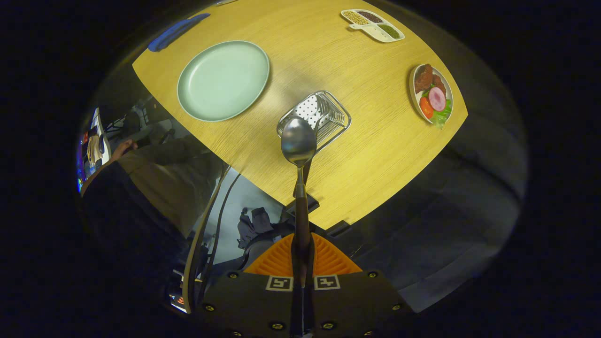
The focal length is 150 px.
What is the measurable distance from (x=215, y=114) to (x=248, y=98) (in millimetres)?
75

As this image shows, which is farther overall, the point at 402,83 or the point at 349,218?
the point at 349,218

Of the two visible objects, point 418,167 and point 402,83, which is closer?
point 402,83

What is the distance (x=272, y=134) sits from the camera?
0.985ft

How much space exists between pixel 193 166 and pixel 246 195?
839 millimetres

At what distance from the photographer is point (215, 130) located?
0.279 meters

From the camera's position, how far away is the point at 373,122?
29.8 centimetres

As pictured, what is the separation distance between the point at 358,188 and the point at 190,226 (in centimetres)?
48.2

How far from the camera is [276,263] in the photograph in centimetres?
9.0

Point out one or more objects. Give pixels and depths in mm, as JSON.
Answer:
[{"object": "wooden table", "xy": [366, 155], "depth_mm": 340}, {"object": "green plate", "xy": [223, 80], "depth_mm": 214}]

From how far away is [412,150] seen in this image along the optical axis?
0.341m

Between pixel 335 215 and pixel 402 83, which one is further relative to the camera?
pixel 335 215

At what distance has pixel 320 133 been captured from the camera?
0.304 metres

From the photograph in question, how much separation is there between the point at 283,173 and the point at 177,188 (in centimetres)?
28.3

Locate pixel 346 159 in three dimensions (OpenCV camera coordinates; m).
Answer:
(0.096, -0.042, 0.342)

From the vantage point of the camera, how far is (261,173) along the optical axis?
0.348 meters

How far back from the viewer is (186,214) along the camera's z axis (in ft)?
0.964

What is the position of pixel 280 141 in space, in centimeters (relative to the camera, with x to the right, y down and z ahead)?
(-5.1, -8.1, 30.7)
